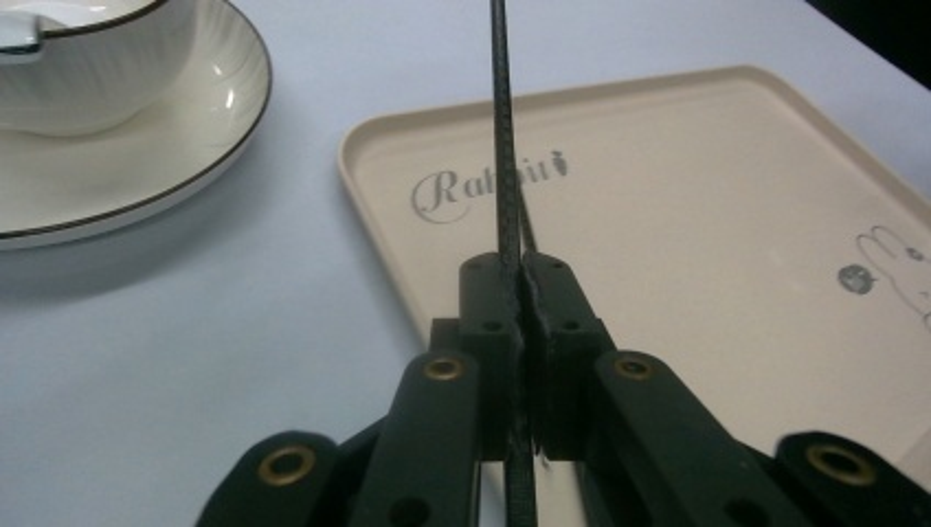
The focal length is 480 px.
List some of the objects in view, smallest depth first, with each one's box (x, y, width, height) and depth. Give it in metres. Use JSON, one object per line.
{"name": "white teacup", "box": [0, 0, 198, 136], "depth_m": 0.149}
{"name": "white saucer", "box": [0, 0, 272, 250], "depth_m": 0.189}
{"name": "beige rectangular tray", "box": [340, 68, 591, 419], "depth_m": 0.282}

